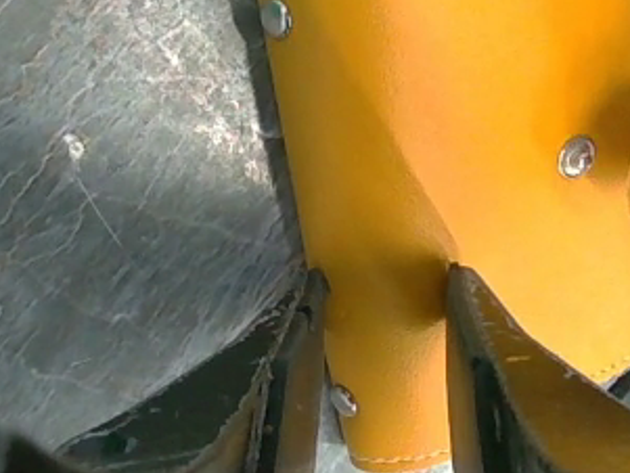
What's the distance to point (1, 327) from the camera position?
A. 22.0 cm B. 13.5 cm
B. 13.5 cm
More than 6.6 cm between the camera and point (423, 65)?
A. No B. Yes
B. Yes
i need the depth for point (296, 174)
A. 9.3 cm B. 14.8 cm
B. 14.8 cm
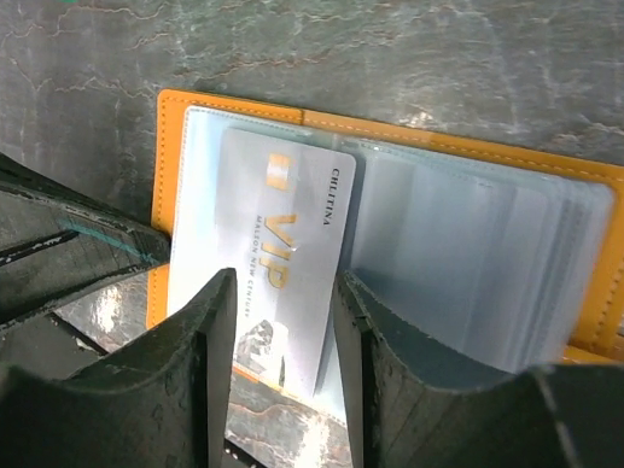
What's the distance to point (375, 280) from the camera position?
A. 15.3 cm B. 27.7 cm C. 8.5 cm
A. 15.3 cm
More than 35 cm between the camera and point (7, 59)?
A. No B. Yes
A. No
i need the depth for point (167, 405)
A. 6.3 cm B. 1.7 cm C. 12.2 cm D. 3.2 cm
A. 6.3 cm
